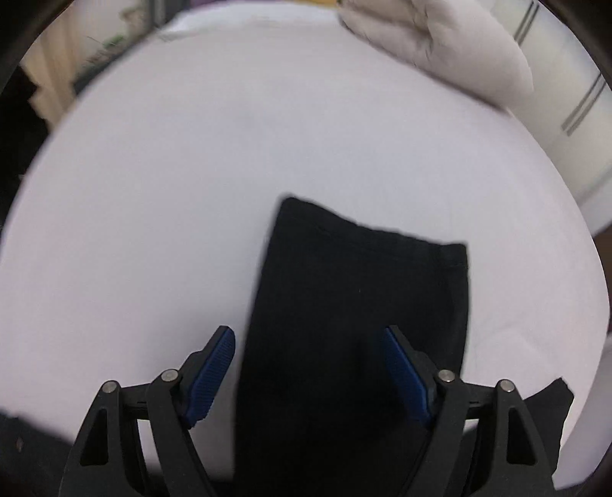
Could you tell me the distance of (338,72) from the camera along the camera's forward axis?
0.351 metres

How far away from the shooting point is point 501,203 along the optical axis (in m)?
0.265

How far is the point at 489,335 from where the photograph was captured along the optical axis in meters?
0.177

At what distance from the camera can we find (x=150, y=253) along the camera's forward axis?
0.166 metres

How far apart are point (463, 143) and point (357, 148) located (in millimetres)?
241

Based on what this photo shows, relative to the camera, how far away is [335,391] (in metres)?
0.140

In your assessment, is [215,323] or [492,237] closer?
[215,323]

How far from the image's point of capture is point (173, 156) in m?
0.211

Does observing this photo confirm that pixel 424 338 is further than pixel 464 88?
No

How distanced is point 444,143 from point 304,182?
10.28 inches

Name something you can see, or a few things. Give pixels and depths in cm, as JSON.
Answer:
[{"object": "white bed", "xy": [191, 172], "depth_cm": 20.5}, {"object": "pants", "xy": [355, 306], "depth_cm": 16.1}]

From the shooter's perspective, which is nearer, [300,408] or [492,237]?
[300,408]

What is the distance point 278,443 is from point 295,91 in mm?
419

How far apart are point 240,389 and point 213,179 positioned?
0.184 meters

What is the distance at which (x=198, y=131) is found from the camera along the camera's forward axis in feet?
0.760

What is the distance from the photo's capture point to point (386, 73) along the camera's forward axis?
391 millimetres

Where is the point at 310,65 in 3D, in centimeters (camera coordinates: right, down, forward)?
(0.6, -39.6, 35.2)

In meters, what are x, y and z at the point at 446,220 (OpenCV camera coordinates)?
(0.154, -0.046, 0.226)
